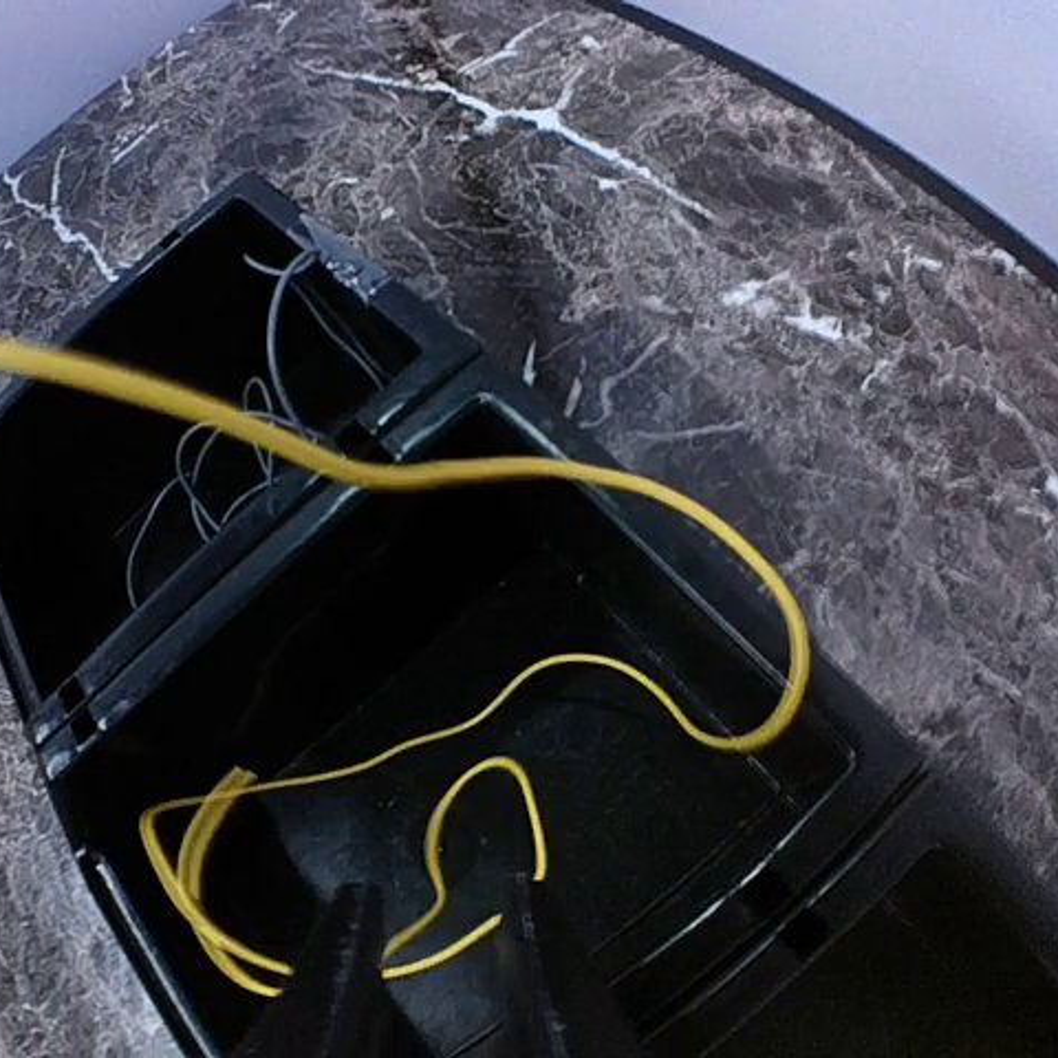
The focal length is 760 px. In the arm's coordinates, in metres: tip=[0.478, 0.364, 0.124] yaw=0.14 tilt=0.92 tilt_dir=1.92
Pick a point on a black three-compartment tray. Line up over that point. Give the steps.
Black three-compartment tray: at (801, 898)
Where the gripper would land: (548, 889)
Offset right in the image ≈ 0.052 m
Offset up in the image ≈ -0.002 m
Image right, in the arm's axes = (cos(yaw), sin(yaw)) = (cos(0.14), sin(0.14)) = (0.990, 0.140)
Image up, in the arm's axes = (-sin(yaw), cos(yaw)) = (-0.140, 0.990)
Move = offset right × image right + offset up × image up = 0.052 × (0.990, 0.140) + (-0.002) × (-0.140, 0.990) = (0.052, 0.005) m
New position = tip + move = (0.478, 0.364) + (0.052, 0.005) = (0.530, 0.369) m
Distance to move = √(0.052² + 0.005²) = 0.052 m
Lined up already (within 0.02 m)? 0.052 ≥ 0.02, so no
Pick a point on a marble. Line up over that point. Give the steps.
Marble: at (785, 336)
Where the gripper would land: (548, 889)
Offset right in the image ≈ 0.089 m
Offset up in the image ≈ 0.162 m
Image right, in the arm's axes = (cos(yaw), sin(yaw)) = (cos(0.14), sin(0.14)) = (0.990, 0.140)
Image up, in the arm's axes = (-sin(yaw), cos(yaw)) = (-0.140, 0.990)
Move = offset right × image right + offset up × image up = 0.089 × (0.990, 0.140) + 0.162 × (-0.140, 0.990) = (0.065, 0.173) m
New position = tip + move = (0.478, 0.364) + (0.065, 0.173) = (0.543, 0.537) m
Distance to move = √(0.065² + 0.173²) = 0.185 m
Lined up already (within 0.02 m)? 0.185 ≥ 0.02, so no
